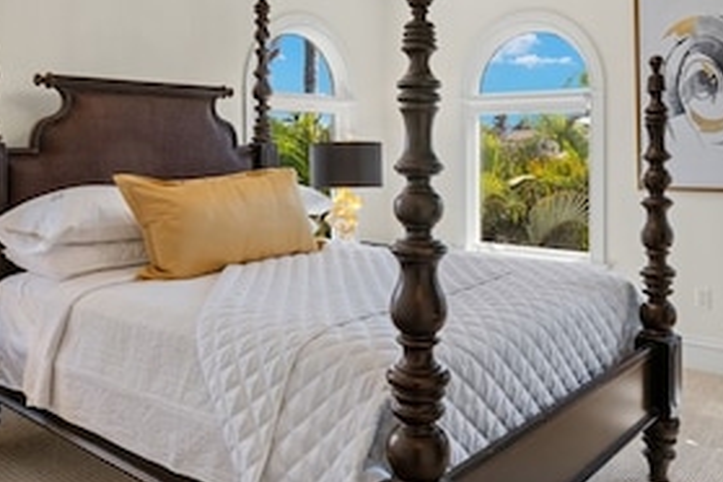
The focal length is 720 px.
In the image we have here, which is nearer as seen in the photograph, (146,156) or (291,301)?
(291,301)

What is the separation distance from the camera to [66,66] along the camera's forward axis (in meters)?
3.51

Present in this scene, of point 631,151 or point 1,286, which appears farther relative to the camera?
point 631,151

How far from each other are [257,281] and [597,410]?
1.27m

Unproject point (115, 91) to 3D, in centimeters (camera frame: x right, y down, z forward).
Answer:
(-124, -76, 357)

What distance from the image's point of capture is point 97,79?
11.6 ft

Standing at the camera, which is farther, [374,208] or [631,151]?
[374,208]

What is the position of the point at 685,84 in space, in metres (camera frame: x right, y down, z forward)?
(1.88, -0.92, 4.05)

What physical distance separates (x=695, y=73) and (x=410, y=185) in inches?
123

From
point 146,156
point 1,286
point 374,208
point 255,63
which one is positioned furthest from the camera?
point 374,208

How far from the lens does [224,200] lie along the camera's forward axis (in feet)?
10.1

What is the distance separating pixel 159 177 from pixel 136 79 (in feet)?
1.87

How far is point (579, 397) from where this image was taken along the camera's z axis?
231cm

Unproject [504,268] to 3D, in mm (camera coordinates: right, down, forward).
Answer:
(579, 97, 2933)

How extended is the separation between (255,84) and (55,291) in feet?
6.60

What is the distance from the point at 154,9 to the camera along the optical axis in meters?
3.85

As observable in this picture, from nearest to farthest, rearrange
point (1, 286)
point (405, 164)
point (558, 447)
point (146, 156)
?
point (405, 164) → point (558, 447) → point (1, 286) → point (146, 156)

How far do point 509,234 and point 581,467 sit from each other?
9.17 ft

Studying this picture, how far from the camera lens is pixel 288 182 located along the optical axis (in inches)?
135

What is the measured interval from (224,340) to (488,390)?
751mm

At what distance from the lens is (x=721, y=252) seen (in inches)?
161

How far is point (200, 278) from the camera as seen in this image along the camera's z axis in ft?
9.41

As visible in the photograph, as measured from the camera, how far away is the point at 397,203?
5.34 ft
